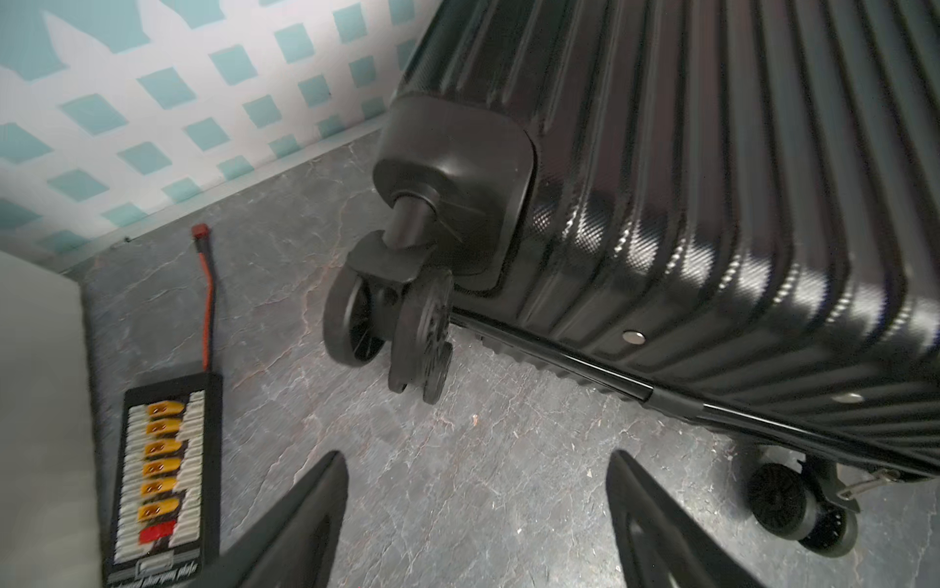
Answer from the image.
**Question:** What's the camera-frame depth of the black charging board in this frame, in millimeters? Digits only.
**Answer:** 251

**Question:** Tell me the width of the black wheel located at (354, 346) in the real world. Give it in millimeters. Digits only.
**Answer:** 19

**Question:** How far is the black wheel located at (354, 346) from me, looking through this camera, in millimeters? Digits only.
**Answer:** 139

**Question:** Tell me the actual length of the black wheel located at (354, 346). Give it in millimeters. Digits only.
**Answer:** 39

